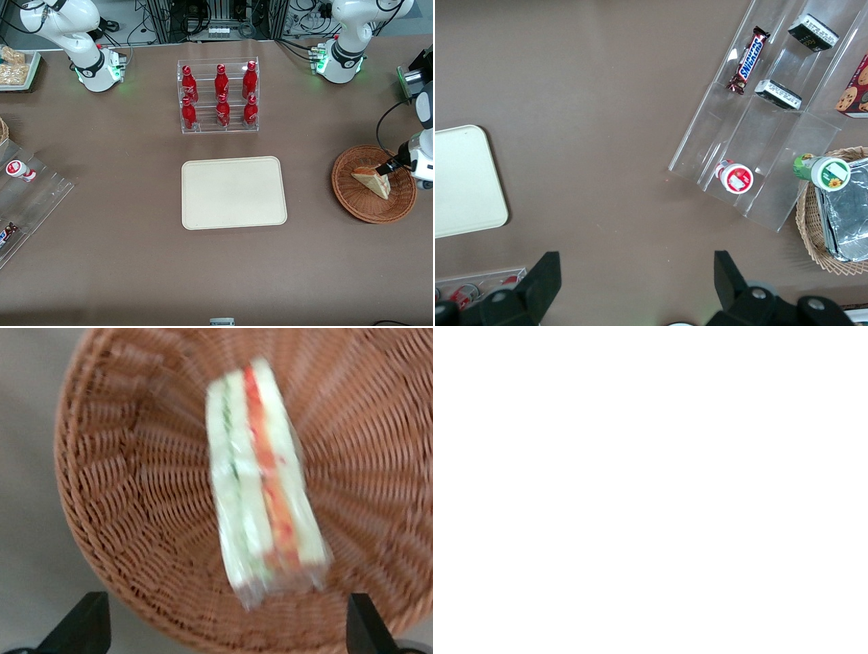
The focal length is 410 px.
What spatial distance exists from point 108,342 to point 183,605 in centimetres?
19.4

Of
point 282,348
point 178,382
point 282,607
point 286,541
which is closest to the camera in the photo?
point 286,541

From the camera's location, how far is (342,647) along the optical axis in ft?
0.944

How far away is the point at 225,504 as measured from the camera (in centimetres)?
21.9

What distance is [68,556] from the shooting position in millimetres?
373

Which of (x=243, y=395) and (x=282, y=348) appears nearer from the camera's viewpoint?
(x=243, y=395)

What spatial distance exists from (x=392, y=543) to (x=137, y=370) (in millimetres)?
227

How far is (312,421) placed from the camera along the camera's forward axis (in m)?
0.288

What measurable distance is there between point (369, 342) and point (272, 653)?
0.762 feet

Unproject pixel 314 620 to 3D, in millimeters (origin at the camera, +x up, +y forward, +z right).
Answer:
(-99, 309, 76)

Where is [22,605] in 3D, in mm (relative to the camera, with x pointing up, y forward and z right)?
(-104, 399, -177)

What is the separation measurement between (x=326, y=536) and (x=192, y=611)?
0.387 feet

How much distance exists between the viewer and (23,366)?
325 mm

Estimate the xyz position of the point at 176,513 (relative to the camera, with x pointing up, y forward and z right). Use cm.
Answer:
(-1.7, 32.4, -3.0)

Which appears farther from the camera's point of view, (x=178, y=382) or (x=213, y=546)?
(x=213, y=546)

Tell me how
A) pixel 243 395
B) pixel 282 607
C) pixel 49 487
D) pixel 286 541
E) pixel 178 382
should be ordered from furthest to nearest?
1. pixel 49 487
2. pixel 282 607
3. pixel 178 382
4. pixel 243 395
5. pixel 286 541

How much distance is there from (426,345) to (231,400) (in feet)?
0.414

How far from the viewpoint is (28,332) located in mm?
316

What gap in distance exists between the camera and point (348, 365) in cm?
27.0

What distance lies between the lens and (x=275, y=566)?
19.7 cm

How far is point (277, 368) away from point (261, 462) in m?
0.095

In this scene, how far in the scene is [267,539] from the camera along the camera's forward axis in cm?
19.8

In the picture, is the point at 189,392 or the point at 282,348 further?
the point at 189,392
